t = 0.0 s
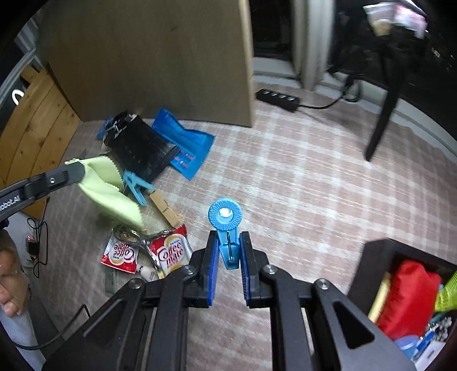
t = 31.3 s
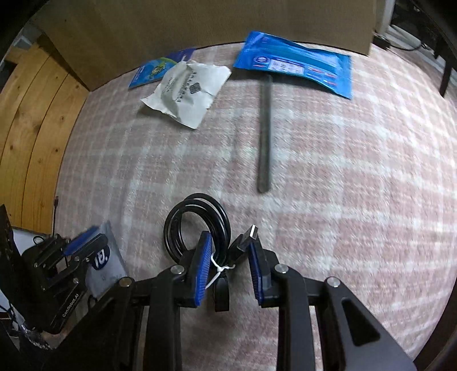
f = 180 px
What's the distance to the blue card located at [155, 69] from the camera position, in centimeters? 18.3 cm
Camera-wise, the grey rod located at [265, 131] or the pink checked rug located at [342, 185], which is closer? the pink checked rug
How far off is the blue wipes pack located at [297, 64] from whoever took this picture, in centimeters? 12.4 cm
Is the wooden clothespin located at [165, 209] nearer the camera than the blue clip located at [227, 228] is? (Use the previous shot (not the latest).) no
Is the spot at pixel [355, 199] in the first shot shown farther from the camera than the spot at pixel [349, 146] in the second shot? yes
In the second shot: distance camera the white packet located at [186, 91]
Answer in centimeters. 15.1 cm
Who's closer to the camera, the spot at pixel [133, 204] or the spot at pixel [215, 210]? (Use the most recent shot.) the spot at pixel [215, 210]
